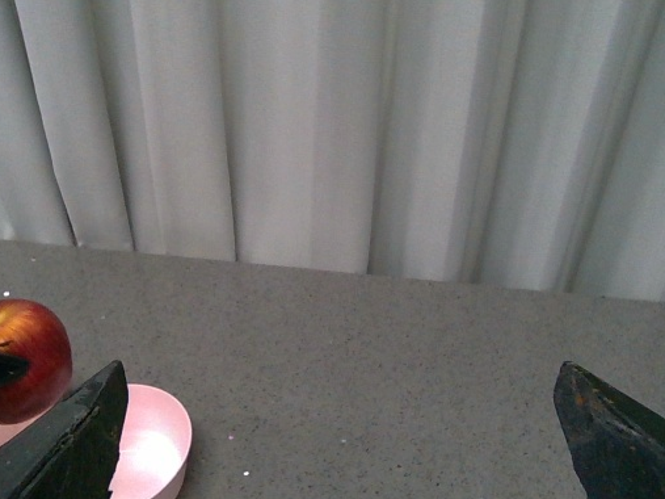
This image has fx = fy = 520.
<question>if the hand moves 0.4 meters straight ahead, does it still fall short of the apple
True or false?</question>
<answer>False</answer>
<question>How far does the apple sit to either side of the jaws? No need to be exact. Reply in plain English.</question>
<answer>0.18 meters to the left, more or less.</answer>
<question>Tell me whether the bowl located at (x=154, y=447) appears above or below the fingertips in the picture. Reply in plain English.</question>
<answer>The bowl located at (x=154, y=447) appears below the fingertips in the picture.</answer>
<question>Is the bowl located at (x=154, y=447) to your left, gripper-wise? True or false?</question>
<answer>True</answer>
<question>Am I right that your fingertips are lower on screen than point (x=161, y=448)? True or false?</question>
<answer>False.</answer>
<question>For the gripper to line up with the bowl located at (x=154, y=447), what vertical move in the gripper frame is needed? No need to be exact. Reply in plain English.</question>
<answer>Looks like 0.28 meters down.</answer>
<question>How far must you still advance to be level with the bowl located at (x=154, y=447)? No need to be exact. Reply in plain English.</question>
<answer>0.22 meters along the approach axis.</answer>
